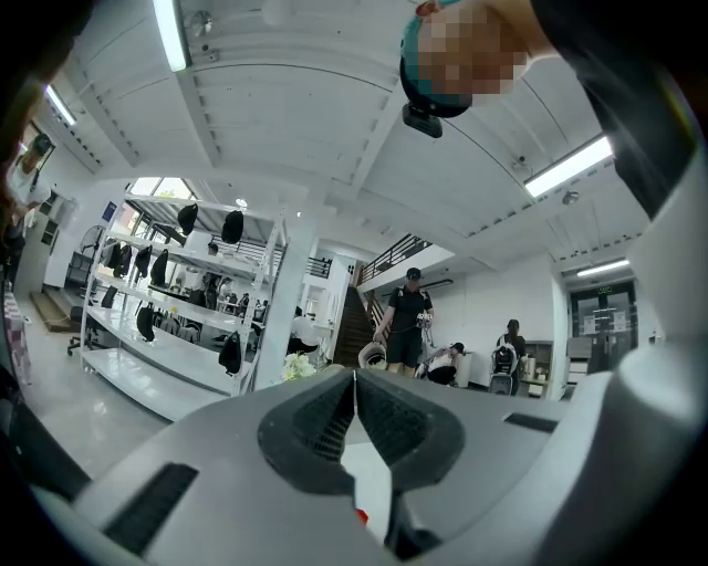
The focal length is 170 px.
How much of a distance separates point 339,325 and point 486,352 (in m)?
3.154

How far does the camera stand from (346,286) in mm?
3849

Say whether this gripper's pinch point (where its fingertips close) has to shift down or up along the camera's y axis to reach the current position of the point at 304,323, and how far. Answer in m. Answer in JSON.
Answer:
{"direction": "down", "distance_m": 0.682}

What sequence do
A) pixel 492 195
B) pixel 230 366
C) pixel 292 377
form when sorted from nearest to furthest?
pixel 292 377 < pixel 230 366 < pixel 492 195

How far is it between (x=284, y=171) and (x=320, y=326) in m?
2.953

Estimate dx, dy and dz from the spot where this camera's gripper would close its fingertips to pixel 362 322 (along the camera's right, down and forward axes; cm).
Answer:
(26.9, 97.5, 455.9)

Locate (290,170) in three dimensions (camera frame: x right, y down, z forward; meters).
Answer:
(-0.793, -1.480, 1.810)

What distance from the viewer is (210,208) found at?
3.423ft

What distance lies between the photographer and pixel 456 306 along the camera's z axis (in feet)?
12.120

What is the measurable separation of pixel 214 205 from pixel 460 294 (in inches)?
183.96

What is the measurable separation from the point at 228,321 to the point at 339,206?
1.850 m

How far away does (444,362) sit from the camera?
2.848 metres

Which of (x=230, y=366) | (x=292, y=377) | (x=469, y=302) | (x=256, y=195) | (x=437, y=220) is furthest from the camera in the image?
(x=256, y=195)

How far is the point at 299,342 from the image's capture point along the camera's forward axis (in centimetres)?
302.2

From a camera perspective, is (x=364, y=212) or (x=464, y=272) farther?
(x=464, y=272)

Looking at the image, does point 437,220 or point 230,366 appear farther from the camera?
point 437,220

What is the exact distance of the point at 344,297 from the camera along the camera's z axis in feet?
12.298

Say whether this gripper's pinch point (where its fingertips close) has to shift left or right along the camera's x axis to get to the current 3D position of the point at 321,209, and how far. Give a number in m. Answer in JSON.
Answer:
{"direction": "left", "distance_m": 0.367}

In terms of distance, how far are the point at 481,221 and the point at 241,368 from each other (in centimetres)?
323.6

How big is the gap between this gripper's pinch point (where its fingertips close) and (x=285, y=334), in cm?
155.5

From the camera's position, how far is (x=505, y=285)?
2.706m

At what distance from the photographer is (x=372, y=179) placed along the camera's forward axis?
6.111 ft

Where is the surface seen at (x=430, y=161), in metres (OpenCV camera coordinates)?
(0.832, -1.325, 1.435)

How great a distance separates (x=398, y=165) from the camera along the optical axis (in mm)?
1580

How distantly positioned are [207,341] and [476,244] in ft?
16.604

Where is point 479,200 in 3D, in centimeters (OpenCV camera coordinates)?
(162.8, -110.1, 169.6)

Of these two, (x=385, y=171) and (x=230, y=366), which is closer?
(x=230, y=366)
